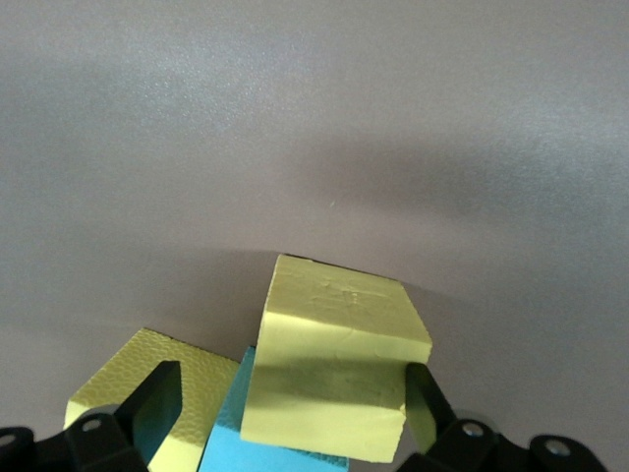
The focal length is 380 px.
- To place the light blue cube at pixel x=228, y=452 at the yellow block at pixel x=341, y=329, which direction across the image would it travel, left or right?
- right
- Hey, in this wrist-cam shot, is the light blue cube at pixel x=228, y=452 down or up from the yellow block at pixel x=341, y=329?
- down
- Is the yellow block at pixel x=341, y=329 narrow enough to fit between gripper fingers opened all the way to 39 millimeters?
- nope
